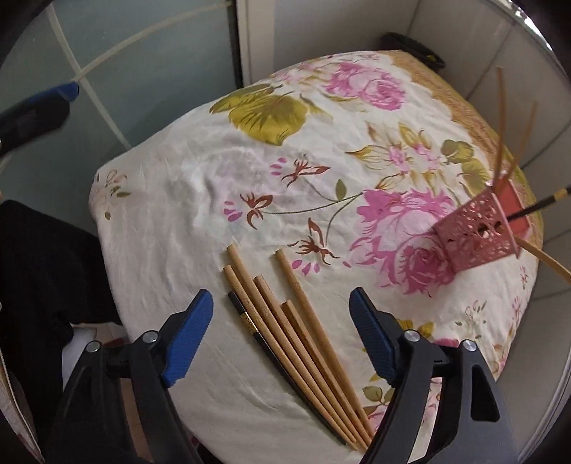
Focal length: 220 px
farthest of the spot at pixel (179, 125) and the spot at pixel (291, 316):
spot at pixel (179, 125)
the spot at pixel (151, 187) vs the spot at pixel (359, 353) closest:
spot at pixel (359, 353)
the spot at pixel (352, 333) depth value (metres):
0.180
camera depth of the spot at pixel (296, 112) (metres):
0.254
straight-line distance the spot at pixel (151, 187) to the spot at pixel (179, 125) (metres):
0.095
camera depth of the spot at pixel (411, 73) (metres):
0.318
Distance (the spot at pixel (411, 73), the spot at pixel (359, 353)) (metres):
0.530
